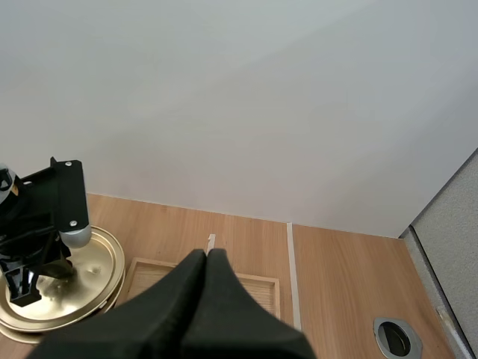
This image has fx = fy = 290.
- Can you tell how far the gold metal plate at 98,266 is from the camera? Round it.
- Around 17 in
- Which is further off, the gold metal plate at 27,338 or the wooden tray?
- The wooden tray
